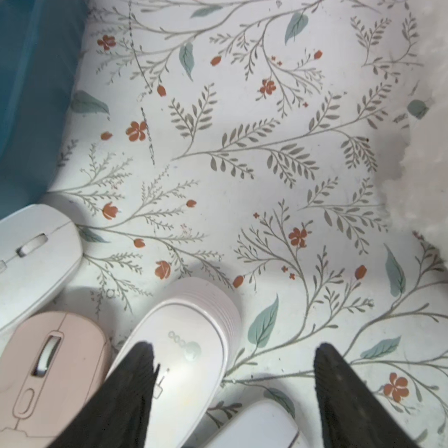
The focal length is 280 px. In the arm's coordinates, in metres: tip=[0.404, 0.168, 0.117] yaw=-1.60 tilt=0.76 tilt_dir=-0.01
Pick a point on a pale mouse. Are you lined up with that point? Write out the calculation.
Pale mouse: pixel (187, 346)
Spot straight below the gripper: (237, 332)
Offset right in the picture ≈ -0.028 m
Offset up in the picture ≈ -0.006 m
Picture right, in the arm's axes = (cos(yaw), sin(yaw)) = (cos(-1.60), sin(-1.60)) = (-0.029, -1.000)
Picture up, in the arm's axes = (-sin(yaw), cos(yaw)) = (1.000, -0.029)
Move = offset right · picture right + offset up · picture up = -0.028 · (-0.029, -1.000) + (-0.006) · (1.000, -0.029) = (-0.005, 0.028) m
Target = tip + move = (0.404, 0.168) + (-0.005, 0.028) = (0.399, 0.196) m
Length of the move = √((-0.005)² + 0.028²) = 0.028 m
Lined up (within 0.02 m)? 0.028 ≥ 0.02, so no
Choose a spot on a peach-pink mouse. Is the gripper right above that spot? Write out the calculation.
Peach-pink mouse: pixel (43, 373)
Spot straight below the gripper: (237, 332)
Offset right in the picture ≈ -0.105 m
Offset up in the picture ≈ -0.019 m
Picture right, in the arm's axes = (cos(yaw), sin(yaw)) = (cos(-1.60), sin(-1.60)) = (-0.029, -1.000)
Picture up, in the arm's axes = (-sin(yaw), cos(yaw)) = (1.000, -0.029)
Move = offset right · picture right + offset up · picture up = -0.105 · (-0.029, -1.000) + (-0.019) · (1.000, -0.029) = (-0.016, 0.106) m
Target = tip + move = (0.404, 0.168) + (-0.016, 0.106) = (0.388, 0.274) m
Length of the move = √((-0.016)² + 0.106²) = 0.107 m
Lined up (within 0.02 m)? 0.107 ≥ 0.02, so no
